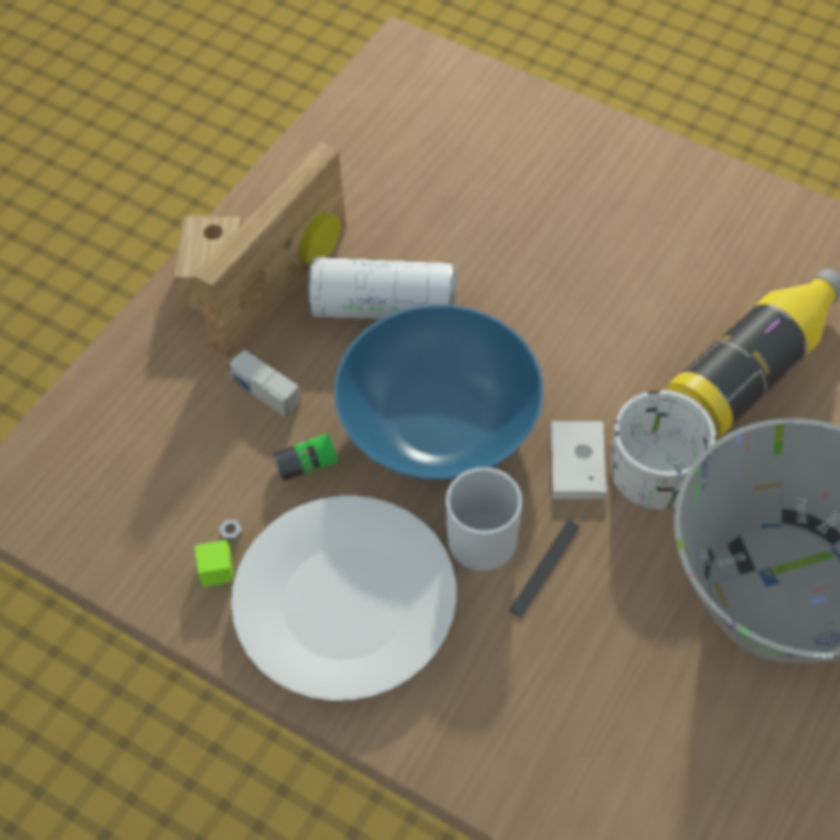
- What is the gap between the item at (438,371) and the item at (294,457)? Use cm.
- roughly 2 centimetres
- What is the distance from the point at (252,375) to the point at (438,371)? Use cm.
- roughly 16 centimetres
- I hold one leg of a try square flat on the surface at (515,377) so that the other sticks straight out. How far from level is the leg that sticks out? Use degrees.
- roughly 38 degrees
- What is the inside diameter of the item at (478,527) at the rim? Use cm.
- roughly 6 centimetres
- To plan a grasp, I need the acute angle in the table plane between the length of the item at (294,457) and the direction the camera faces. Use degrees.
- roughly 69 degrees
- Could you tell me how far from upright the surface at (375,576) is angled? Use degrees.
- roughly 90 degrees
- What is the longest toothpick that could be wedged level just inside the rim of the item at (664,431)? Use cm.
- roughly 8 centimetres
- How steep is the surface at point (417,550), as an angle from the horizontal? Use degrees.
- roughly 23 degrees
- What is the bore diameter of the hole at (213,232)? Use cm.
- roughly 2 centimetres
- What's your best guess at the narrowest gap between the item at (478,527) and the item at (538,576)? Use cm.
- roughly 2 centimetres
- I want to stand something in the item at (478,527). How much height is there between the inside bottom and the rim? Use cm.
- roughly 6 centimetres
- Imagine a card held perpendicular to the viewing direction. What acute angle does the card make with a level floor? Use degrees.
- roughly 33 degrees
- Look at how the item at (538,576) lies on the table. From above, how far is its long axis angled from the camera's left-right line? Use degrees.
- roughly 57 degrees
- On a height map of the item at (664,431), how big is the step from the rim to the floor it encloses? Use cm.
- roughly 6 centimetres
